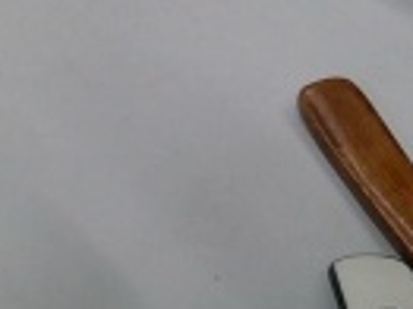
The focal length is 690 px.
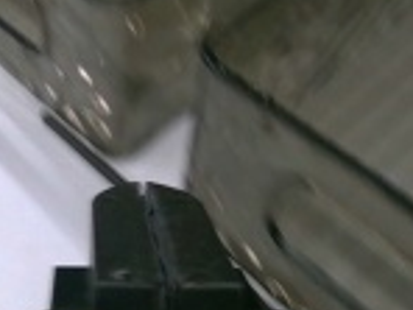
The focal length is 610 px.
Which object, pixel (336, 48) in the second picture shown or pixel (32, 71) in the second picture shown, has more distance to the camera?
pixel (336, 48) in the second picture shown

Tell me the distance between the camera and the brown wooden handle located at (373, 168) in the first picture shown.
6.3 inches

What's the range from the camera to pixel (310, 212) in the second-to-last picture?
6.2 inches

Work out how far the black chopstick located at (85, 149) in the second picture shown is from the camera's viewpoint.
8.8 inches

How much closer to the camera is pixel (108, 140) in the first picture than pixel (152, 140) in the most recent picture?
2.3 inches

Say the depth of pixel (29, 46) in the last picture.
8.4 inches

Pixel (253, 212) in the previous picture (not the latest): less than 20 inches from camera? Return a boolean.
true

